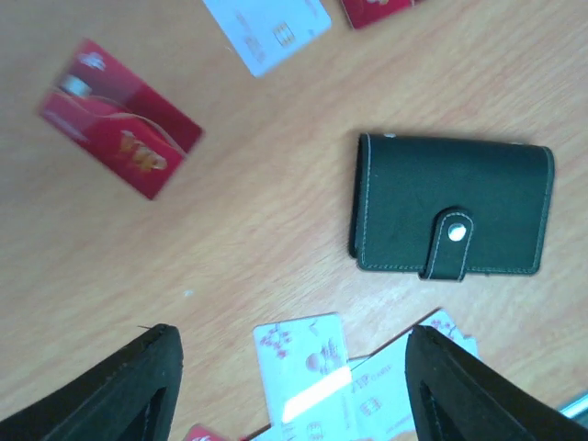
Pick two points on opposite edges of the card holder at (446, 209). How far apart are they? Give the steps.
Real size ≈ 7.9 cm
Edges: (445, 280), (458, 140)
Apparent size = √((458 − 445)² + (280 − 140)²) = 141 px
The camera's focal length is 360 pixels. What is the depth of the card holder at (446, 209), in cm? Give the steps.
Depth = focal length × real size ÷ apparent size = 360 × 7.9 ÷ 141 = 20.2 cm
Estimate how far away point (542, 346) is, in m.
0.226
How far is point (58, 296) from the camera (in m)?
0.224
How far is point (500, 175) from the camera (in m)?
0.196
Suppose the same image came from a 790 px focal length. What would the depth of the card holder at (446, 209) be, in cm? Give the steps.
Depth = focal length × real size ÷ apparent size = 790 × 7.9 ÷ 141 = 44.3 cm
